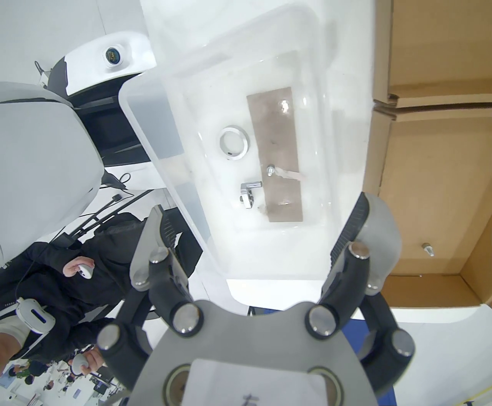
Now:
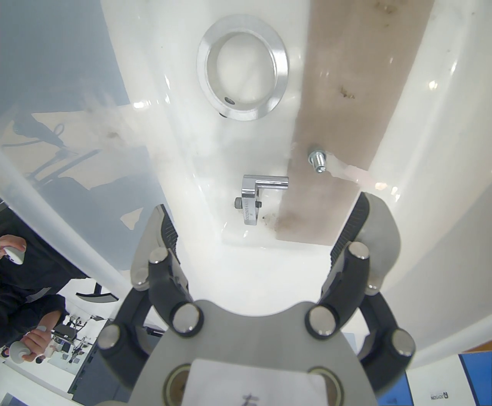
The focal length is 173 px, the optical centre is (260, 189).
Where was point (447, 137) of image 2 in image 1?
[325, 153]
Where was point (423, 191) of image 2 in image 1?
[331, 179]
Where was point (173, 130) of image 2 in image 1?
[208, 167]
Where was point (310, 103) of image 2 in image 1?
[261, 148]
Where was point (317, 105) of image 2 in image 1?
[264, 149]
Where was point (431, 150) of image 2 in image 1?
[322, 159]
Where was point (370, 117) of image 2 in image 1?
[288, 150]
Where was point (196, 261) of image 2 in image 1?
[224, 246]
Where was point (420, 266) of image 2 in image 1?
hidden
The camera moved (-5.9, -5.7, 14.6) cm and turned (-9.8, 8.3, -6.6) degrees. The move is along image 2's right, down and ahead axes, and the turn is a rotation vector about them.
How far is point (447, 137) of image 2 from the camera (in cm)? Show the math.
Match in image 1: (325, 153)
Lens distortion: small
Corrected for the turn = (325, 153) rotated by (9.8, -8.3, 6.6) degrees = (305, 130)
Parallax in x = 305 − 447 = -142 px
Pixels from centre = 305 − 260 = 45 px
Depth = (focal length × move right − pixels from centre × move ahead) / parallax = (173 × (-5.9) − 45 × 14.6) / (-142) = (-1020.7 − 657) / (-142) = -1677.7 / (-142) = 11.8 cm
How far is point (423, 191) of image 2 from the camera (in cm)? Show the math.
Match in image 1: (331, 179)
Lens distortion: small
Corrected for the turn = (331, 179) rotated by (9.8, -8.3, 6.6) degrees = (307, 157)
Parallax in x = 307 − 423 = -116 px
Pixels from centre = 307 − 260 = 47 px
Depth = (focal length × move right − pixels from centre × move ahead) / parallax = (173 × (-5.9) − 47 × 14.6) / (-116) = (-1020.7 − 686.2) / (-116) = -1706.9 / (-116) = 14.7 cm
